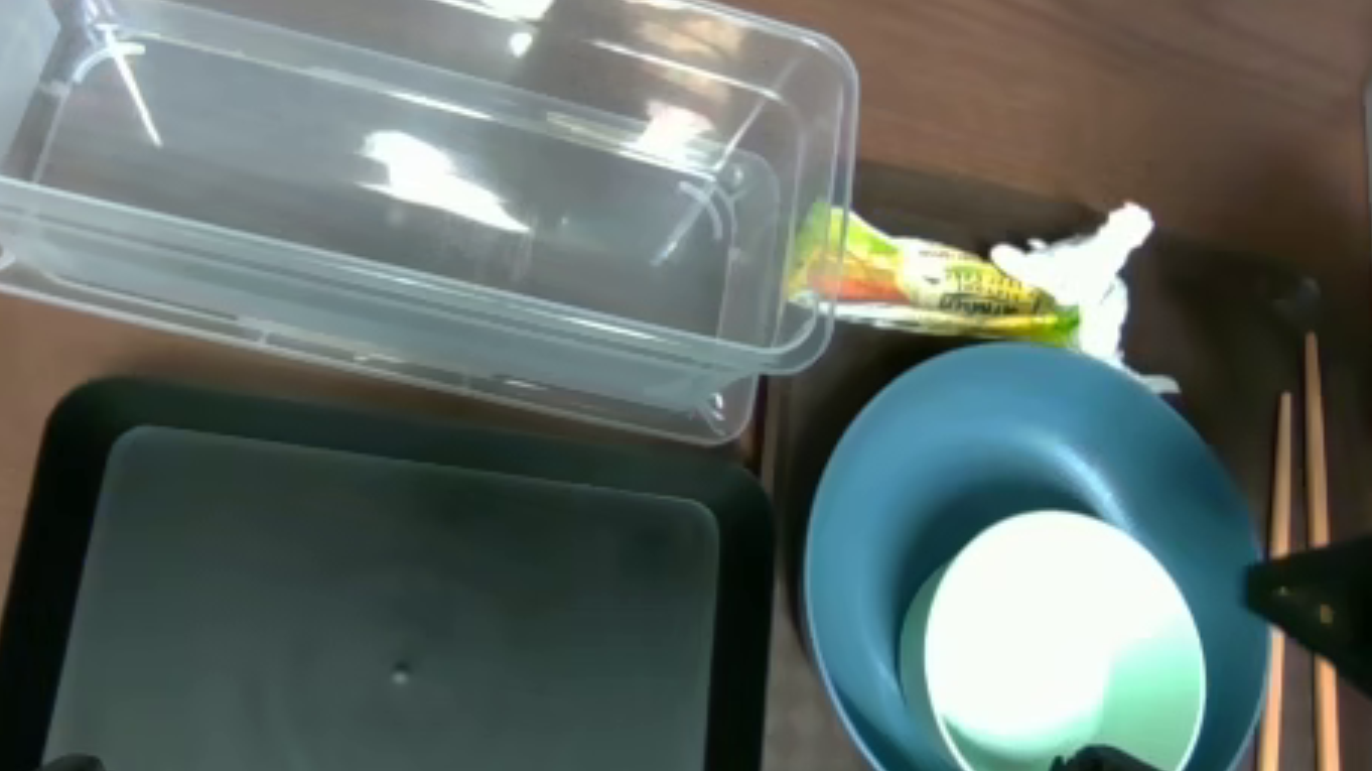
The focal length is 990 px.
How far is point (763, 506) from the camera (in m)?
0.402
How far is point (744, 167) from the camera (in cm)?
43.1
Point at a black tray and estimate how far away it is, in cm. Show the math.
Position in the image: (385, 633)
Edge pixels: (0, 640), (761, 741)
Apparent size = sqrt((761 - 0)^2 + (741 - 640)^2) = 768 px
True size ≈ 28.8 cm
Depth = focal length * true size / apparent size = 990 * 28.8 / 768 = 37.1 cm
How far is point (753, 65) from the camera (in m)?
0.369
